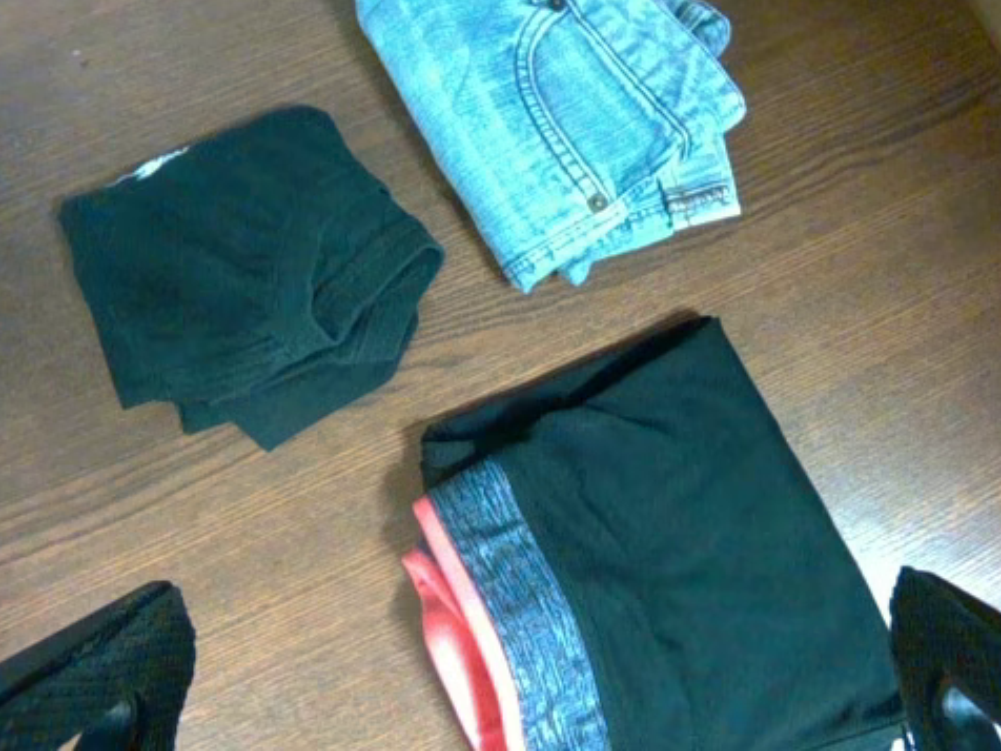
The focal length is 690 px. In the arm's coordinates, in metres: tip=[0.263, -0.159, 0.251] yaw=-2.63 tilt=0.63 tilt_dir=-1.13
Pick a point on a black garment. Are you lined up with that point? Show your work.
Black garment: at (671, 508)
Spot straight below the gripper: (489, 541)
Offset right in the image ≈ 0.089 m
Offset up in the image ≈ 0.016 m
Image right, in the arm's axes = (cos(yaw), sin(yaw)) = (cos(-2.63), sin(-2.63)) = (-0.872, -0.490)
Image up, in the arm's axes = (-sin(yaw), cos(yaw)) = (0.490, -0.872)
Move = offset right × image right + offset up × image up = 0.089 × (-0.872, -0.490) + 0.016 × (0.490, -0.872) = (-0.070, -0.058) m
Target = tip + move = (0.263, -0.159) + (-0.070, -0.058) = (0.193, -0.217) m
Length of the move = √((-0.070)² + (-0.058)²) = 0.091 m
Lined up (within 0.02 m)? 0.091 ≥ 0.02, so no
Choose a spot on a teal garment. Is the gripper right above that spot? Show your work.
Teal garment: at (255, 257)
Spot straight below the gripper: (489, 541)
Offset right in the image ≈ -0.118 m
Offset up in the image ≈ 0.135 m
Image right, in the arm's axes = (cos(yaw), sin(yaw)) = (cos(-2.63), sin(-2.63)) = (-0.872, -0.490)
Image up, in the arm's axes = (-sin(yaw), cos(yaw)) = (0.490, -0.872)
Move = offset right × image right + offset up × image up = -0.118 × (-0.872, -0.490) + 0.135 × (0.490, -0.872) = (0.169, -0.060) m
Target = tip + move = (0.263, -0.159) + (0.169, -0.060) = (0.432, -0.219) m
Length of the move = √(0.169² + (-0.060)²) = 0.179 m
Lined up (within 0.02 m)? 0.179 ≥ 0.02, so no
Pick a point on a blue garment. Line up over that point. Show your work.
Blue garment: at (573, 97)
Spot straight below the gripper: (489, 541)
Offset right in the image ≈ 0.039 m
Offset up in the image ≈ 0.222 m
Image right, in the arm's axes = (cos(yaw), sin(yaw)) = (cos(-2.63), sin(-2.63)) = (-0.872, -0.490)
Image up, in the arm's axes = (-sin(yaw), cos(yaw)) = (0.490, -0.872)
Move = offset right × image right + offset up × image up = 0.039 × (-0.872, -0.490) + 0.222 × (0.490, -0.872) = (0.075, -0.213) m
Target = tip + move = (0.263, -0.159) + (0.075, -0.213) = (0.338, -0.372) m
Length of the move = √(0.075² + (-0.213)²) = 0.226 m
Lined up to begin with (within 0.02 m)? 0.226 ≥ 0.02, so no
